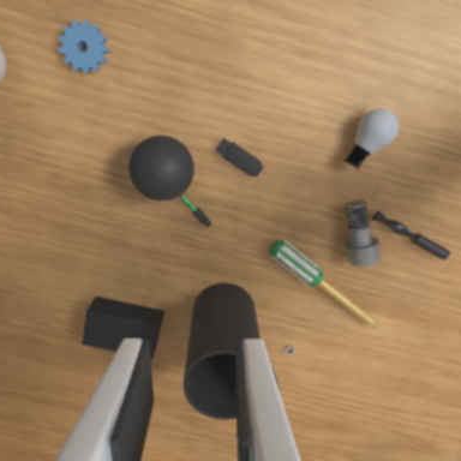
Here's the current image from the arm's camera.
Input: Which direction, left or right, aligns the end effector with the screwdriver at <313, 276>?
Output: Looks like right.
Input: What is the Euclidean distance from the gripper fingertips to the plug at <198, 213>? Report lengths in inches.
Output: I estimate 10.2 in.
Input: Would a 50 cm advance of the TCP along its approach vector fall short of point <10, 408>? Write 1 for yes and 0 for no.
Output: 0
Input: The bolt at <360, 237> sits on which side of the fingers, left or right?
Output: Right, judging by the image.
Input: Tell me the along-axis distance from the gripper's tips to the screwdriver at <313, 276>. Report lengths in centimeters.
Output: The screwdriver at <313, 276> is 24.4 cm ahead.
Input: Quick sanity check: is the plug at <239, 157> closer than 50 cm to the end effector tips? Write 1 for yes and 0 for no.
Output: 1
